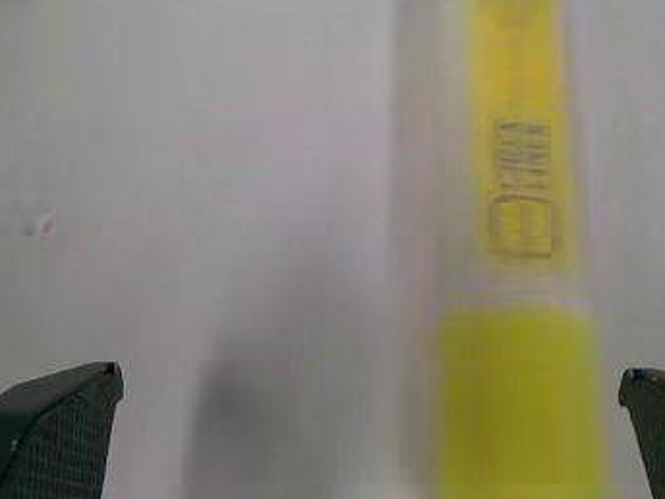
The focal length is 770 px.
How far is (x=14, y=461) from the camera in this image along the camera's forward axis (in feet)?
0.21

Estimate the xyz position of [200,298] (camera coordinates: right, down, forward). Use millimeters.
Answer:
(-24, 9, 137)

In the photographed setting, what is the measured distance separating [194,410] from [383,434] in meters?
0.03

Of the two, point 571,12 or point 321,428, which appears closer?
point 321,428

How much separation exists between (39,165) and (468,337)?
86mm

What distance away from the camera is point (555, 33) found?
171 millimetres

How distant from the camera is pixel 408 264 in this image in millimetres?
146

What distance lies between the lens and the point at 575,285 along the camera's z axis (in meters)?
0.15

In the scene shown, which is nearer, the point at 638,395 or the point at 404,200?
the point at 638,395

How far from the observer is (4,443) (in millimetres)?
66

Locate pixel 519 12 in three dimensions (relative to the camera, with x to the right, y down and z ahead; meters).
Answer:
(0.040, -0.051, 0.172)

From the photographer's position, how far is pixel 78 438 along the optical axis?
83 mm

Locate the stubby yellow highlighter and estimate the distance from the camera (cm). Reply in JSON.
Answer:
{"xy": [513, 329], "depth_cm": 14.1}

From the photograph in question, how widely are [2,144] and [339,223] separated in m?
0.07

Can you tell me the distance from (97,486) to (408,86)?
105 mm

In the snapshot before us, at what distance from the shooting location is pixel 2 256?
5.26 inches

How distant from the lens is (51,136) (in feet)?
0.48

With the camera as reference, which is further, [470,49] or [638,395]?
[470,49]
